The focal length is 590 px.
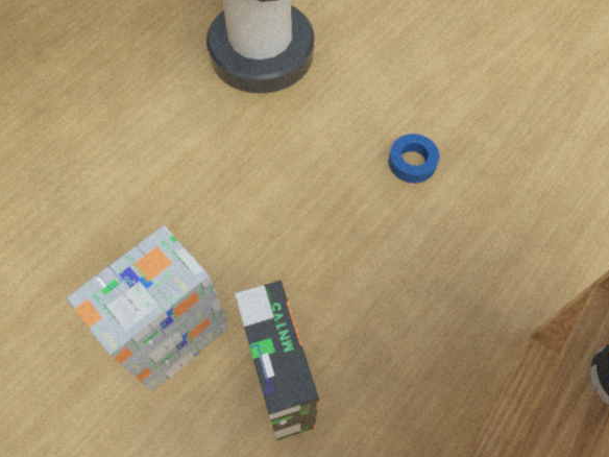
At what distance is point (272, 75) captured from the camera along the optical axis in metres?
0.735

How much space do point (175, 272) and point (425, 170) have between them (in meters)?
0.339

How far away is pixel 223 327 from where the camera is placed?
0.610m

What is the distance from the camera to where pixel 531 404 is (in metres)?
0.583

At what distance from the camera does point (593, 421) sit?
1.408ft

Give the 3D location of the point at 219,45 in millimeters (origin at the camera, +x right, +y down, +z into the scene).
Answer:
(-110, -236, 755)

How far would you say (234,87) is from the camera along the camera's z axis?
0.761 meters

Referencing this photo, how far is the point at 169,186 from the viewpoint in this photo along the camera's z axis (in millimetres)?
702

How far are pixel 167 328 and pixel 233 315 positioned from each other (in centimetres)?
13.4

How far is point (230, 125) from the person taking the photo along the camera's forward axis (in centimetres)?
74.2

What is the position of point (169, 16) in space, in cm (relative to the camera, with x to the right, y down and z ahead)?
(-19.1, -29.9, 82.4)

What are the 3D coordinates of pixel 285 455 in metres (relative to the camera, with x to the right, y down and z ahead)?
(-0.019, 0.220, 0.570)

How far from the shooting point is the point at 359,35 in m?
0.809

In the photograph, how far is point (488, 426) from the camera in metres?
0.573
